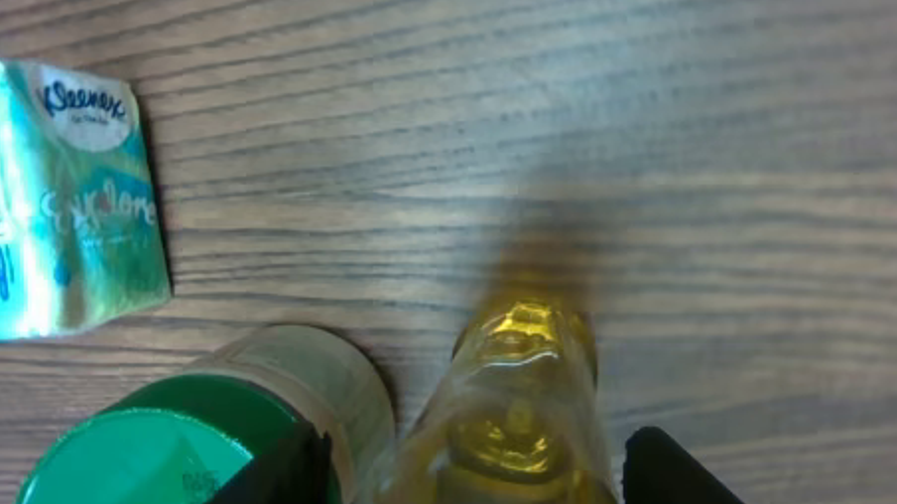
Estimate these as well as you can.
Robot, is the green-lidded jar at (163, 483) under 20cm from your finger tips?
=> Yes.
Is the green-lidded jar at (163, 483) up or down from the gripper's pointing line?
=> Down.
